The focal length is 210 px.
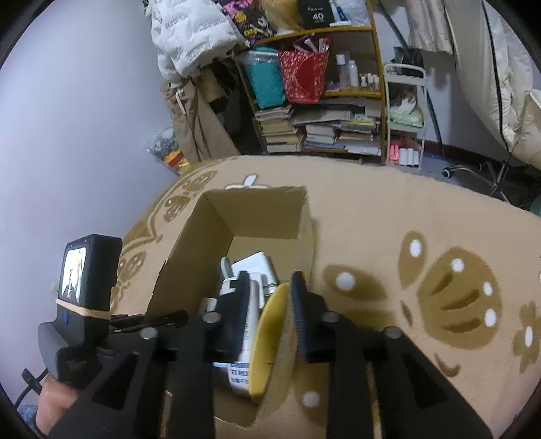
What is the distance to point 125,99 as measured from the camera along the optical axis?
85.5 centimetres

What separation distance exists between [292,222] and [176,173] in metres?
1.29

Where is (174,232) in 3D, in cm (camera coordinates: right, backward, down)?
(-20.4, -41.5, 1.8)

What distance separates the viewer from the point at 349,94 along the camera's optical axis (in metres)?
0.79

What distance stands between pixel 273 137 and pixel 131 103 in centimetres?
91.9

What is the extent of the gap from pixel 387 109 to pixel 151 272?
3.464 feet

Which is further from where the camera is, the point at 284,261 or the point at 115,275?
the point at 284,261

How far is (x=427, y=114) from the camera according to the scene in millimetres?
825

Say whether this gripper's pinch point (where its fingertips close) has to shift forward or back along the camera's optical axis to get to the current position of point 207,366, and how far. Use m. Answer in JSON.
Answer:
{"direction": "back", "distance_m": 0.078}

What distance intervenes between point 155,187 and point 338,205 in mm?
1239

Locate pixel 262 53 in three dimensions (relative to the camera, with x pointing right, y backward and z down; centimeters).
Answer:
(-3.3, -73.0, -80.1)

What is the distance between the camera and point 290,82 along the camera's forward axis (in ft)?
2.50

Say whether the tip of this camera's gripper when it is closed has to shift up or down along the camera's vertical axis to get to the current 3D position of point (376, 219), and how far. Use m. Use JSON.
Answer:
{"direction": "up", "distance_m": 0.045}

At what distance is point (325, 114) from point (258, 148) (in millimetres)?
476

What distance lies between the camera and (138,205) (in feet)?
3.75

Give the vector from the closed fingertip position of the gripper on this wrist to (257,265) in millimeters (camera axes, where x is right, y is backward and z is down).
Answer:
(-17, -147, 18)

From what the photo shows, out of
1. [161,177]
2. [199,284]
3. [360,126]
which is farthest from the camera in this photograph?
[161,177]

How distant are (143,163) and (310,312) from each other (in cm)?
136.1

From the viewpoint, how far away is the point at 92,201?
2.878 ft

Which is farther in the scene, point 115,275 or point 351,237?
point 351,237

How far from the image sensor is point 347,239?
0.992 feet

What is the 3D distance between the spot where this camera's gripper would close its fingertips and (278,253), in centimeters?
18.6

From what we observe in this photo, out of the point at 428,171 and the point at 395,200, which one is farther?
the point at 428,171

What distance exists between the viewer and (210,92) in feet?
3.09

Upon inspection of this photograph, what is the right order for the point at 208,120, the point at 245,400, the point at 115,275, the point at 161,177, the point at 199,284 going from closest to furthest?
the point at 115,275 → the point at 245,400 → the point at 199,284 → the point at 208,120 → the point at 161,177

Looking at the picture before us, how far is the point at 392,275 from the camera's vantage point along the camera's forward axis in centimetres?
24.5

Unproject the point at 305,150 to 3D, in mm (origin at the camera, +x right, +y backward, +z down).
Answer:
(202, -1113, -418)
